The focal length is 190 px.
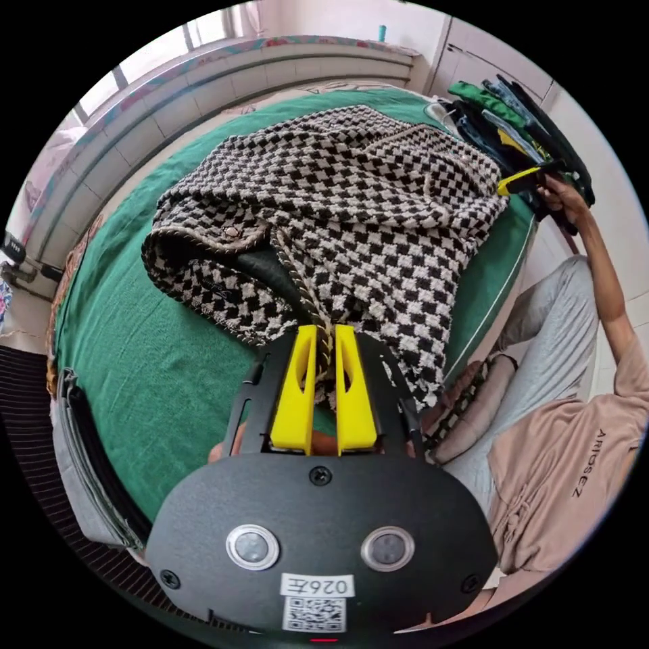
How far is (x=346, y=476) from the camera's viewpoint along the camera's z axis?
0.046 meters

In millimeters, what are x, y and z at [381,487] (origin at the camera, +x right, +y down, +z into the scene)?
(16, 46, 43)

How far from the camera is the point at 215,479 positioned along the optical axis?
0.042m

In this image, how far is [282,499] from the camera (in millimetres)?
40

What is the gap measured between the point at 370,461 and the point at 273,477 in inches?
1.18

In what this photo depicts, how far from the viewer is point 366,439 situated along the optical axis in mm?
64

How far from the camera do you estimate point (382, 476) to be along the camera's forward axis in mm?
46

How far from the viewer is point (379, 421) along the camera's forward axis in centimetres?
7.0

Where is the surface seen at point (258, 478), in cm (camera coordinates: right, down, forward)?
(-2.0, 4.4, 4.5)

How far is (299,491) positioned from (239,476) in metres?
0.019

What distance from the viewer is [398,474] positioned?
46mm

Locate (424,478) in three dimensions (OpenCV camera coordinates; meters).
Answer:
(0.030, 0.046, 0.044)

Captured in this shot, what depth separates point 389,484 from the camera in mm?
44

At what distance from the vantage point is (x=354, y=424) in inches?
2.72
